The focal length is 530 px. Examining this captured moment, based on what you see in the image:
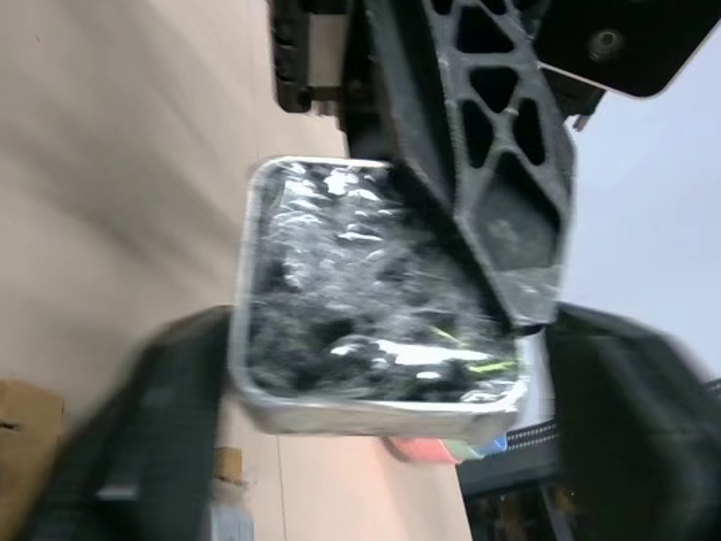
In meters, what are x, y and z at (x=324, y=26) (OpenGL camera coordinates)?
(-0.007, 0.048, -0.105)

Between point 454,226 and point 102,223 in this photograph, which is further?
point 102,223

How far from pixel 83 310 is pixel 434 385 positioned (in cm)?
16.5

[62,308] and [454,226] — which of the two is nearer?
[454,226]

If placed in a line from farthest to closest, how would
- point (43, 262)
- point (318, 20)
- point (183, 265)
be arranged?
point (183, 265), point (43, 262), point (318, 20)

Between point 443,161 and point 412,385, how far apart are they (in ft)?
0.12

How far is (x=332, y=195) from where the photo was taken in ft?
0.31

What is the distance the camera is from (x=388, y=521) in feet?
1.24

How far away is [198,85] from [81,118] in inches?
4.97

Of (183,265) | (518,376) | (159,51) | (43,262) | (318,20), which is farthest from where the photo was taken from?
(159,51)

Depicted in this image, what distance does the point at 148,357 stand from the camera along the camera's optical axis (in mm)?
84

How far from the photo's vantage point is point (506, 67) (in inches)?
3.41

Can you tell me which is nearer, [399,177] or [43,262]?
[399,177]

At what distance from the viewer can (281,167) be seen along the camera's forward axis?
0.10 m

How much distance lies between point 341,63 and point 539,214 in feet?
0.18

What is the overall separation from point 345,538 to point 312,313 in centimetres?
27.4

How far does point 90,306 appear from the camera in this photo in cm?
20.2

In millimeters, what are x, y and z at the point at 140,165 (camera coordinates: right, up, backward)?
(-109, 52, -260)

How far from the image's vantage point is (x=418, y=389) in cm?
8.2

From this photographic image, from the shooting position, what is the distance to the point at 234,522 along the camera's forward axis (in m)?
0.17

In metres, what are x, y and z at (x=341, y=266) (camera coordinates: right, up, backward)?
(-0.003, 0.001, -0.090)

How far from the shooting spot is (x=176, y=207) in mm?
273

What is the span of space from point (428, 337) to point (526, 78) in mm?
44
